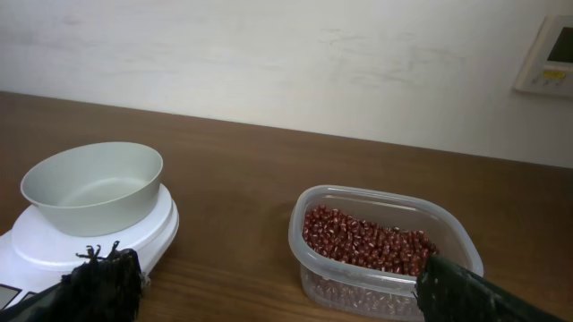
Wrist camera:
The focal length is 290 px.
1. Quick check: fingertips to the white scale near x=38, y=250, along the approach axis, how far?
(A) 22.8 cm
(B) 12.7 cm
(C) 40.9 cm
(B) 12.7 cm
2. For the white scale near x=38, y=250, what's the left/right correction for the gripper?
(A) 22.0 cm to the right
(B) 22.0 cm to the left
(B) 22.0 cm to the left
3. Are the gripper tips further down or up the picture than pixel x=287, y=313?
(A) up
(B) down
(A) up
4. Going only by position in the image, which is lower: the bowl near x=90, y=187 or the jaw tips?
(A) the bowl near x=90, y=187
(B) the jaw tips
(B) the jaw tips
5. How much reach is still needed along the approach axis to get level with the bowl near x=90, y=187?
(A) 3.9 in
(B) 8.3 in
(B) 8.3 in
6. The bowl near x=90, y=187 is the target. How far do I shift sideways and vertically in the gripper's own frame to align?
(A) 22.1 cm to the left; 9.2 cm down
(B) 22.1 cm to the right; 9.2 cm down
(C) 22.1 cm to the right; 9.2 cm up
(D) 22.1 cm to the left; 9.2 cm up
(A) 22.1 cm to the left; 9.2 cm down
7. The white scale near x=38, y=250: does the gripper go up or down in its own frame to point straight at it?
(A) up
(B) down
(B) down
